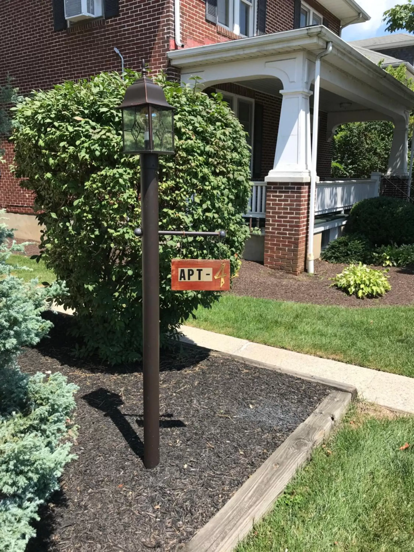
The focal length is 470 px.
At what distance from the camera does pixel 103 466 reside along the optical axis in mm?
2701

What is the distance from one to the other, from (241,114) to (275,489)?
1041cm

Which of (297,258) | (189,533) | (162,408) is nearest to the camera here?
(189,533)

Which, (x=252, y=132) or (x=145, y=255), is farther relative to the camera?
(x=252, y=132)

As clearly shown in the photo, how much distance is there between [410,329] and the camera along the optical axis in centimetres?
528

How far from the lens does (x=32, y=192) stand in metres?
4.61

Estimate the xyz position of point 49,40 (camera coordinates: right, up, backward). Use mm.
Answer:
(-3602, 5377, -10742)

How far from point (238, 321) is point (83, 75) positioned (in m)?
7.50

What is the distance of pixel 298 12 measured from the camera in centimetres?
1260

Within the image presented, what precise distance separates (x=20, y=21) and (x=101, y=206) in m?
10.2

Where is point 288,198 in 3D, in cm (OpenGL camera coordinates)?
(139, 133, -807)

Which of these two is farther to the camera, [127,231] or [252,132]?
[252,132]

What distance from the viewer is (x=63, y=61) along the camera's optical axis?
34.8ft

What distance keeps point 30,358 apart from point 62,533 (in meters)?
2.19

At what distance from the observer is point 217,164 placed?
3824mm

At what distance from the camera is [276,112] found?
41.5ft

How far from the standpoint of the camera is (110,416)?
10.6ft

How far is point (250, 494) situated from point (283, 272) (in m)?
5.92

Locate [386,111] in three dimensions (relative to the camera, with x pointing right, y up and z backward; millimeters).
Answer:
(5065, 4635, -13234)

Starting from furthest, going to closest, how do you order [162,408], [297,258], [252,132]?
[252,132] > [297,258] > [162,408]

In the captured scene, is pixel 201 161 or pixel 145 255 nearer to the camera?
pixel 145 255

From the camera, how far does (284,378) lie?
3.97m

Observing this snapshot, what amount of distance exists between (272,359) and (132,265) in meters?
1.71
